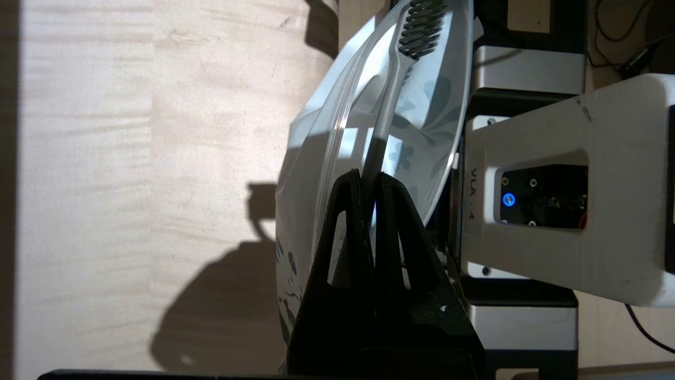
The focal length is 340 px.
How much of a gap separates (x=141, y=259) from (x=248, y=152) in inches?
3.99

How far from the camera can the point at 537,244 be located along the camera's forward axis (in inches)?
11.27

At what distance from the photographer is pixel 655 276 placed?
186 millimetres

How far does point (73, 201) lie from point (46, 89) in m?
0.075

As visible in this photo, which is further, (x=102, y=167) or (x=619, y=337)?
(x=619, y=337)

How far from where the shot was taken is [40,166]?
22.1 cm

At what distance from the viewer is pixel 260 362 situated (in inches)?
9.43

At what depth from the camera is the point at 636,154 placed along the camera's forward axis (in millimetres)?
200

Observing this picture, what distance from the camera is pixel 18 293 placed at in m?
0.218

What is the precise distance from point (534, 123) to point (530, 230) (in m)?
0.094

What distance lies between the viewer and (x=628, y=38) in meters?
1.137

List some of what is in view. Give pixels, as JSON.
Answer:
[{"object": "toothbrush", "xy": [388, 105]}, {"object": "printed bag", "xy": [317, 159]}]

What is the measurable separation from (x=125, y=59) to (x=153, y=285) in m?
0.153

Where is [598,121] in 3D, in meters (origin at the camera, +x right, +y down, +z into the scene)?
(0.175, -0.049, 0.228)

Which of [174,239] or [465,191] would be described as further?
[465,191]

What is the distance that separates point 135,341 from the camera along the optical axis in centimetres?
22.7

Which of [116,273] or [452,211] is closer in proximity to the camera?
[116,273]

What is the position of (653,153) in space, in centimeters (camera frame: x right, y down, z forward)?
(17.7, -2.3, 19.0)
